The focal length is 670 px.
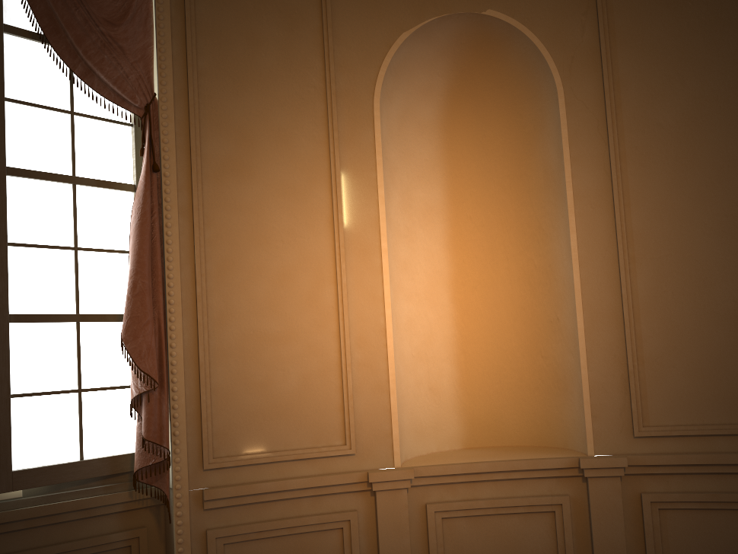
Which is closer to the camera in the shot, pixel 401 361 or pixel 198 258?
pixel 198 258

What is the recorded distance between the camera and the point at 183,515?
296cm

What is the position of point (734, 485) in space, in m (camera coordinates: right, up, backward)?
(1.67, -0.95, -2.98)

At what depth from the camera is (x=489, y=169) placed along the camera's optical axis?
381 cm

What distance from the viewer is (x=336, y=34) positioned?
344cm

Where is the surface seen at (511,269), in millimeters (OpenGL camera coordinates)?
(790, 44, -3710)

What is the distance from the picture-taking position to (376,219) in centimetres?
334

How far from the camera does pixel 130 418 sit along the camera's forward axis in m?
3.14

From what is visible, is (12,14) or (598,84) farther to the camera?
(598,84)

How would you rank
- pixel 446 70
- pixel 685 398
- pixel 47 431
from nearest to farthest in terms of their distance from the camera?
1. pixel 47 431
2. pixel 685 398
3. pixel 446 70

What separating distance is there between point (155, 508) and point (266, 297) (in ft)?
3.67

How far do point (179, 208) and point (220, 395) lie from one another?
0.87 m

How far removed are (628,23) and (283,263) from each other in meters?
2.06

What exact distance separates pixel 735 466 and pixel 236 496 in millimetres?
2264

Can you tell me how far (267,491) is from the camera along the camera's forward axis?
304cm

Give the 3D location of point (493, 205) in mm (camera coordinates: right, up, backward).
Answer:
(700, 404, -3788)

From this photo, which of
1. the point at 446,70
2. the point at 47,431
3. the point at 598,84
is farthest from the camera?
the point at 446,70

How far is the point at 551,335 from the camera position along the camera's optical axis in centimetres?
351

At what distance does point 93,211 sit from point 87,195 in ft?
0.25

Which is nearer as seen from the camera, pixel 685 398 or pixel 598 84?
pixel 685 398

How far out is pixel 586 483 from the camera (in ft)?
10.3

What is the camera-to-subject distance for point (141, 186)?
3036 mm

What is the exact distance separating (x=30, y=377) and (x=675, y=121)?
3.13 metres
